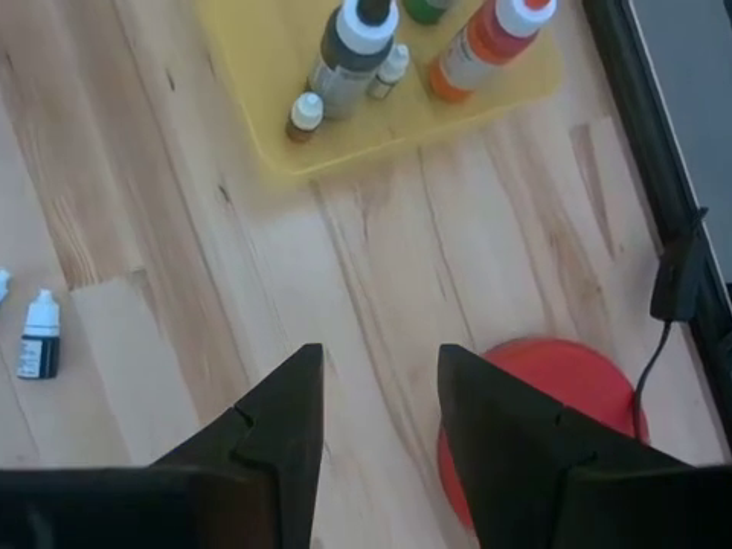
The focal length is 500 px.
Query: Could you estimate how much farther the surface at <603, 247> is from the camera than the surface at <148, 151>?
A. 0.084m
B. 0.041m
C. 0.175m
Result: A
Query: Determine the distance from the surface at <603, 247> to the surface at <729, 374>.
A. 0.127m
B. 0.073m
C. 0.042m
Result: A
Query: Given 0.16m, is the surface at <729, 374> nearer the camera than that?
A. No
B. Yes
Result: A
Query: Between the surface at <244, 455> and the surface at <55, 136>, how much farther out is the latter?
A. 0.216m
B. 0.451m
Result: A
